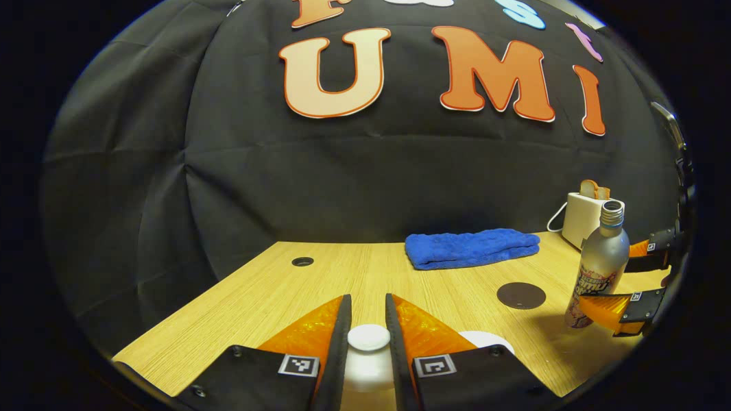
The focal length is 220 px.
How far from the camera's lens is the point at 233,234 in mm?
603

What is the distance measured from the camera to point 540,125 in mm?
440

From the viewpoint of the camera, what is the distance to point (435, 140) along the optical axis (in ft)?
1.670

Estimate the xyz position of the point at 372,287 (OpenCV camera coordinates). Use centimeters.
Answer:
(1.4, 18.3, 40.4)

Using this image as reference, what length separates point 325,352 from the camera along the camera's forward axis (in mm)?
74

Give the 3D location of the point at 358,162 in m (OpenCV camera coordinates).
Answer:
(-0.018, -0.127, 0.550)

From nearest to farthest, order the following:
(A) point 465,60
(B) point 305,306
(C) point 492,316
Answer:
(C) point 492,316, (B) point 305,306, (A) point 465,60

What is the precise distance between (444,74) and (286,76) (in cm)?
42.6

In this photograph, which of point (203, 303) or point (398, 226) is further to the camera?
point (398, 226)

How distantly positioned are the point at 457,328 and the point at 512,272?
0.238 m

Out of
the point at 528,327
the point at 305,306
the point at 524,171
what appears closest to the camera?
the point at 528,327

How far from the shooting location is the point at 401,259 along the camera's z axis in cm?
53.3

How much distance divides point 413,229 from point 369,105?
1.313 feet

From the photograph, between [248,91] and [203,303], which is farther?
[248,91]

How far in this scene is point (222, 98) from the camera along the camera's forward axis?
484 millimetres

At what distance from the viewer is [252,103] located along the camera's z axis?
508 millimetres

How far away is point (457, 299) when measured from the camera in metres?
0.335

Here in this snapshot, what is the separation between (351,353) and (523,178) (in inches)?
25.68

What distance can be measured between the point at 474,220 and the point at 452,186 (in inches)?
5.45

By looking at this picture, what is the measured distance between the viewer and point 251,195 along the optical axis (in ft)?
1.929

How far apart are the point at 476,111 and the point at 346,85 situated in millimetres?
343

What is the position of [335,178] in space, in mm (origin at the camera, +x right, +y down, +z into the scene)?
(-79, -81, 570)

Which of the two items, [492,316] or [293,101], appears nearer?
[492,316]
